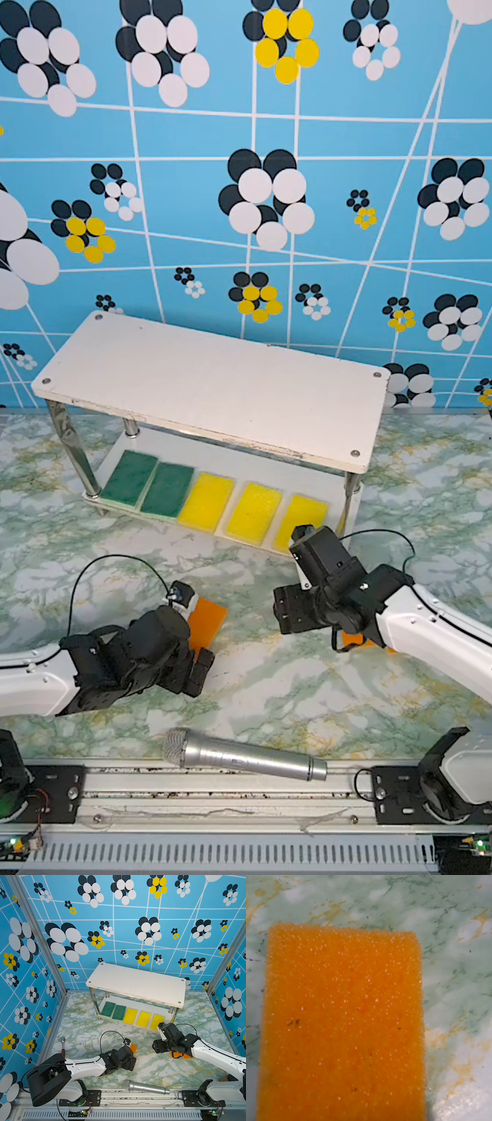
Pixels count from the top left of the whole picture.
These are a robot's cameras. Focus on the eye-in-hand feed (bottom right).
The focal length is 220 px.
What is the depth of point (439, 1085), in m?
0.112
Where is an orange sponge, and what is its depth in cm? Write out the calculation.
Position in the image: (343, 1051)
Opposite edges: (259, 1072), (424, 1072)
Span in the image = 424 - 259 = 165 px
Real span ≈ 6.7 cm
Depth = focal length · real span / span in the image = 220 · 6.7 / 165 = 8.9 cm
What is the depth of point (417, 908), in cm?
12.6
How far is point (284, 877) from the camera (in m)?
0.120
